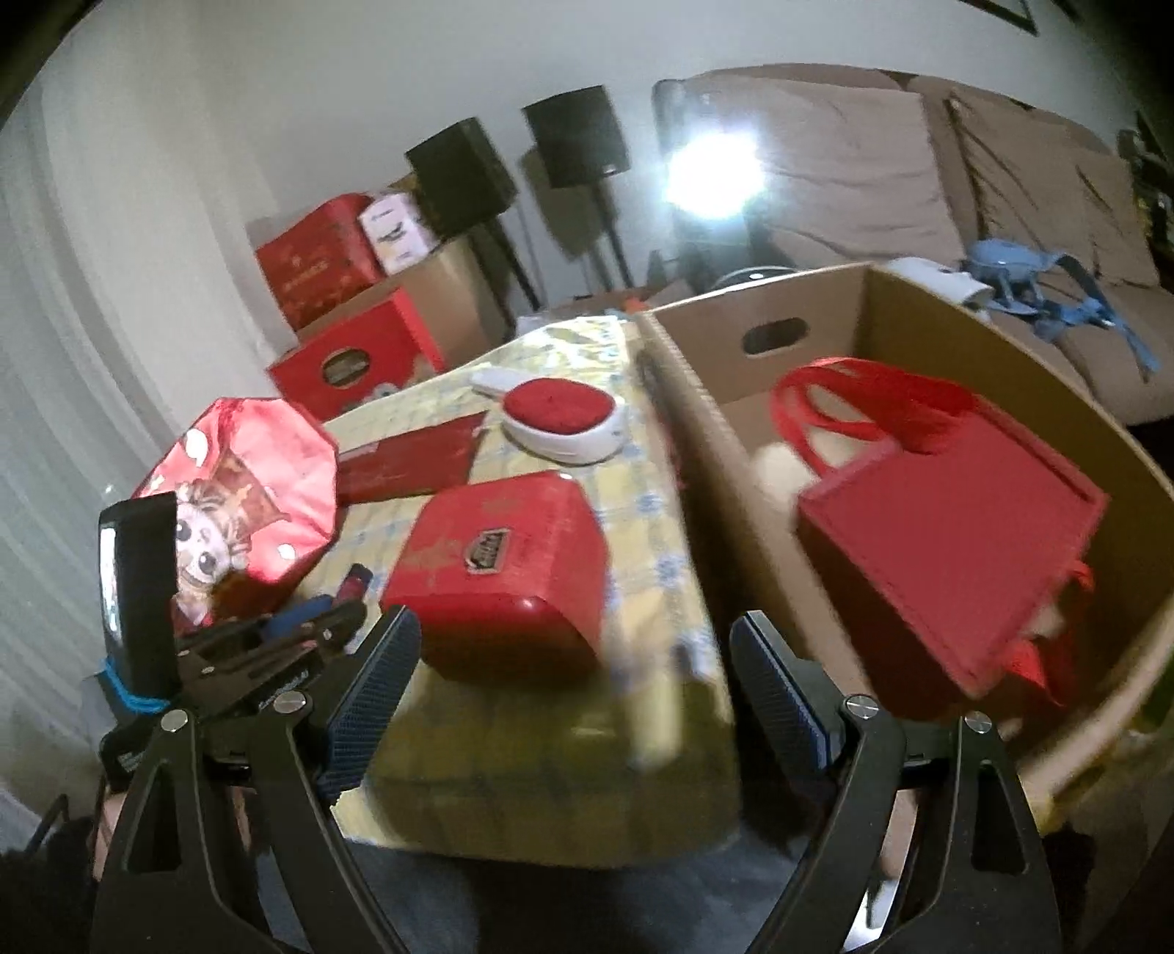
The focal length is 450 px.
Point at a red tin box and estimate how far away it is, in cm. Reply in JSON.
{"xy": [505, 580], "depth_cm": 14.3}
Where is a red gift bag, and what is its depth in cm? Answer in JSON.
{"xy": [946, 542], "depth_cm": 11.3}
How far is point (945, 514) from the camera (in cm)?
12.1
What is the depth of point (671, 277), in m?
0.86
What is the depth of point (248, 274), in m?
0.66
